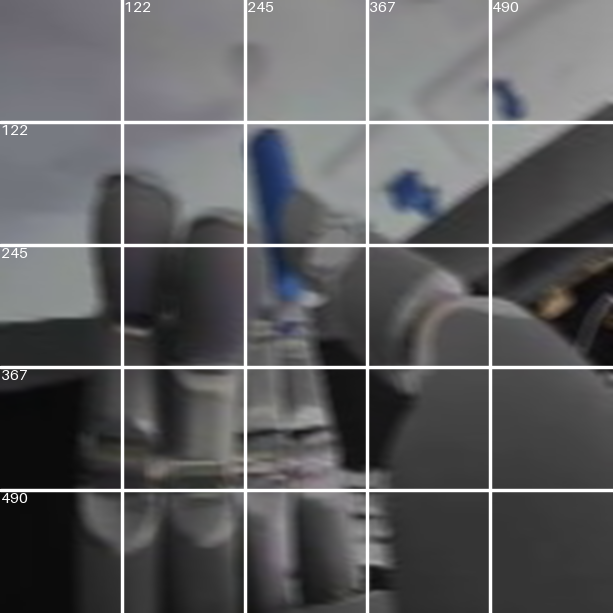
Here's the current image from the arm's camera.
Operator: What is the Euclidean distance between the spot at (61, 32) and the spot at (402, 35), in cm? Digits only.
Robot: 13.8
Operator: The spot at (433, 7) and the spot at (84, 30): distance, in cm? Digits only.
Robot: 13.8
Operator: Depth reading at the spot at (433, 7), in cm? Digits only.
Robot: 14.9
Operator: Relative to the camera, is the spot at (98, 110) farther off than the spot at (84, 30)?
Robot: Yes.
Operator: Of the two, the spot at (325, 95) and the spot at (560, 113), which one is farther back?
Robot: spot at (560, 113)
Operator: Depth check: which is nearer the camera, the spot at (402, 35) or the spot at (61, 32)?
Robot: spot at (61, 32)
